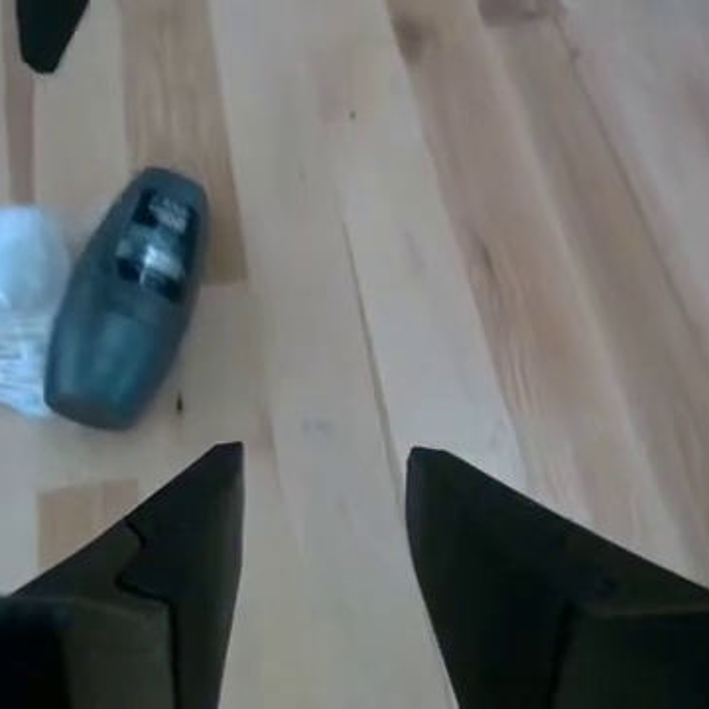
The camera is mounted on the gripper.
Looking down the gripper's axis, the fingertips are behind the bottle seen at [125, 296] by 11 cm.
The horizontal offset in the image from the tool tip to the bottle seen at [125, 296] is 6 cm to the left.
